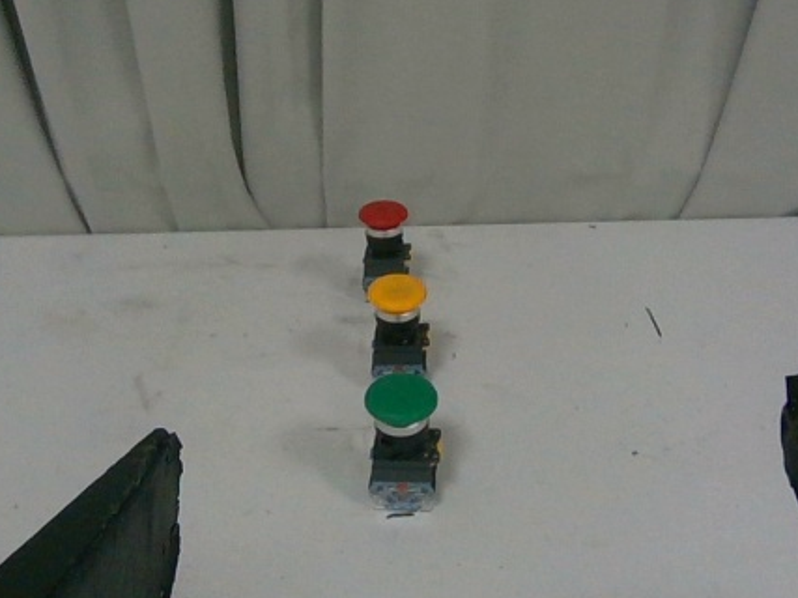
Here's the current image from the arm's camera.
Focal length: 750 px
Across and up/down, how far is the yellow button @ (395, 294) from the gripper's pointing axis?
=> 0.008 m left, 0.183 m down
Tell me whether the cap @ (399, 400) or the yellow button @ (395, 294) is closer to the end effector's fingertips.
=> the cap
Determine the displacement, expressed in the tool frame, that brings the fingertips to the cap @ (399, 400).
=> 0.006 m left, 0.185 m down, 0.224 m forward
